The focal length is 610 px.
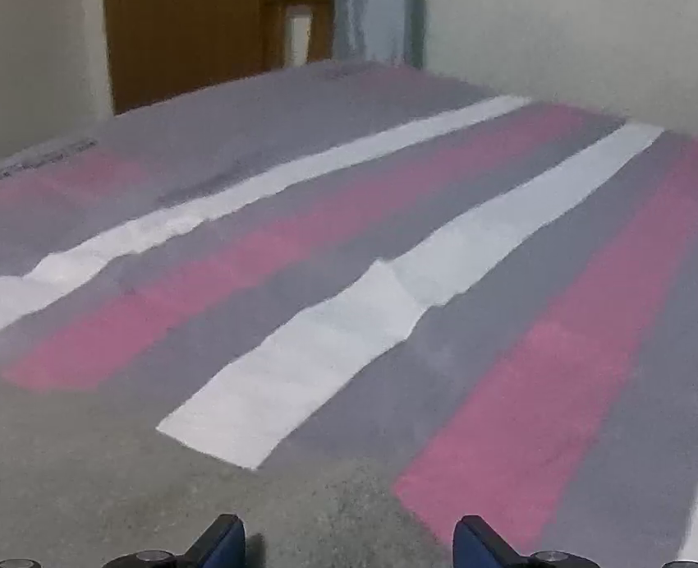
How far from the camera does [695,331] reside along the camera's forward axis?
0.287 m

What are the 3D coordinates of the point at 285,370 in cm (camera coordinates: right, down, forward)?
(-2.7, 3.7, 25.9)

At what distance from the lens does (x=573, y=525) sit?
17.9 cm

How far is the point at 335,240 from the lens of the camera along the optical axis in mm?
385

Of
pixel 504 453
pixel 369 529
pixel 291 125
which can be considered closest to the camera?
pixel 369 529

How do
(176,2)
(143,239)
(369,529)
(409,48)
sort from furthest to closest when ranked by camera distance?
1. (176,2)
2. (409,48)
3. (143,239)
4. (369,529)

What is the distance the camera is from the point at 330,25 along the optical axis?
4.951 ft

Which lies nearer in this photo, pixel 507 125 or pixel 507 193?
pixel 507 193

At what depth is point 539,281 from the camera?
33.4 cm

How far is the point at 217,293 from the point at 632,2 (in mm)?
1210

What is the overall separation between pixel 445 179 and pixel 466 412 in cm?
30.2

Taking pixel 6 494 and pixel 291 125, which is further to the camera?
pixel 291 125

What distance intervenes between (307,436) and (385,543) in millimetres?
81

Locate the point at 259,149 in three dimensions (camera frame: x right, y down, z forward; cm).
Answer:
(-8.5, -13.0, 57.4)

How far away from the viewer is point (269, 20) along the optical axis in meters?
1.614

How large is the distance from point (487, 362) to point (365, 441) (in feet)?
0.242

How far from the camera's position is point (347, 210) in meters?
0.431

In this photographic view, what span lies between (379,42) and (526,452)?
4.323ft

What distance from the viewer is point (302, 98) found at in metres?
0.779

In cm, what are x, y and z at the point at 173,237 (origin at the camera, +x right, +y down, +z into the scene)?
(-11.6, -3.3, 39.7)

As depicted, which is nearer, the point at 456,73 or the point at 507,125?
the point at 507,125

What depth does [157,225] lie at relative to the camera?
0.416m

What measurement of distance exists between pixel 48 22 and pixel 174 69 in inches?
23.66
